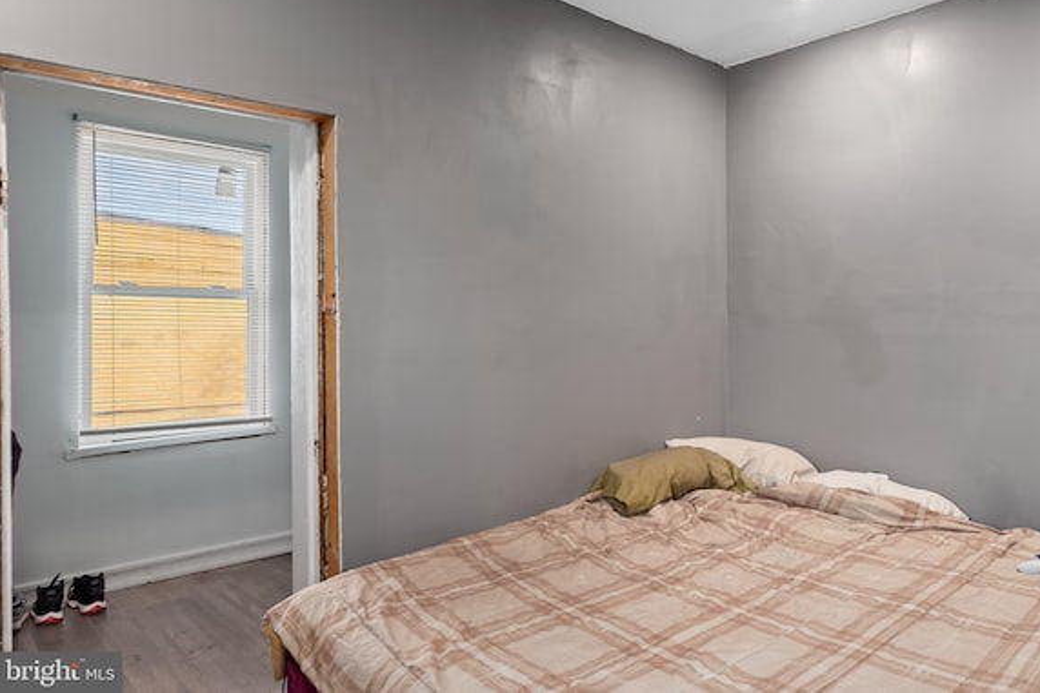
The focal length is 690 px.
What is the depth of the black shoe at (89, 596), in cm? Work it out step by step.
Edge pixels: (87, 573), (87, 615)
Real span across the line of sight ≈ 19.6 cm
Span in pixels = 615 - 573 = 42 px
Depth = focal length · real span / span in pixels = 690 · 19.6 / 42 = 322.0 cm
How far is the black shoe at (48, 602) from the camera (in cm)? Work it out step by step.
Edge pixels: (58, 574), (53, 624)
Real span across the line of sight ≈ 22.9 cm
Span in pixels = √((58 - 53)² + (624 - 574)²) = 50 px
Depth = focal length · real span / span in pixels = 690 · 22.9 / 50 = 316.0 cm
